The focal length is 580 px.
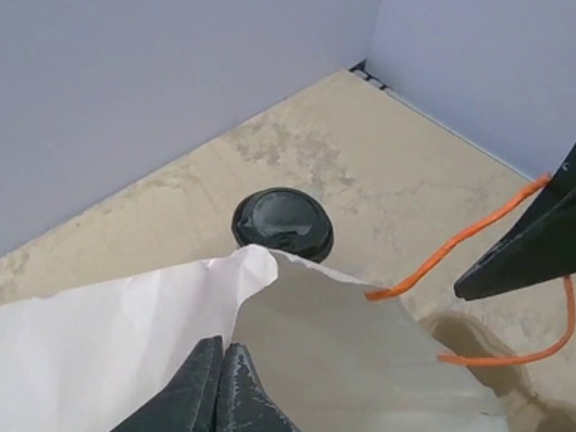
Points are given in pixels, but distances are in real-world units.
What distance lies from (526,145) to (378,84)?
0.234 m

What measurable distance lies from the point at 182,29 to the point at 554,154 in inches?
19.69

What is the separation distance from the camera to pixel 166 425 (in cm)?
8.9

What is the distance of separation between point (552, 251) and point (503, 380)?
0.298 metres

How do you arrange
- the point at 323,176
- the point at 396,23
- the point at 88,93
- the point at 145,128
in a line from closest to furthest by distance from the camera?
the point at 88,93 → the point at 145,128 → the point at 323,176 → the point at 396,23

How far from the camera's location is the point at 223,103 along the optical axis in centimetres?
73.7

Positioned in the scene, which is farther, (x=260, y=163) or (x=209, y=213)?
(x=260, y=163)

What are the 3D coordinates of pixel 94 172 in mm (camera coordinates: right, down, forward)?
(-214, -48, 637)

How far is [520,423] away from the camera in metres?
0.454

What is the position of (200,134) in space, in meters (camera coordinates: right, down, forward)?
(-0.111, -0.101, 0.738)

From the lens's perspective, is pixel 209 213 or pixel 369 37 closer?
pixel 209 213

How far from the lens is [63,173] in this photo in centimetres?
60.4

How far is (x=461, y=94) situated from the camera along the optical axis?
2.765 feet

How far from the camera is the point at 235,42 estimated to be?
27.24 inches

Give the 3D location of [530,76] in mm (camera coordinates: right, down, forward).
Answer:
(304, -174, 761)

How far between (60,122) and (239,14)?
9.43 inches

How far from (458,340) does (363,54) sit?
0.541m

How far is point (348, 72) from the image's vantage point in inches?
35.14

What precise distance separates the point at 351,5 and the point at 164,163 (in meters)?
0.342

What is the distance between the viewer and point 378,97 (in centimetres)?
85.7

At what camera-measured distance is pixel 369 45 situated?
916mm

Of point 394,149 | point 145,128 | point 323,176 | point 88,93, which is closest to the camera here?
point 88,93

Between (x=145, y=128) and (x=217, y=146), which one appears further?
(x=217, y=146)
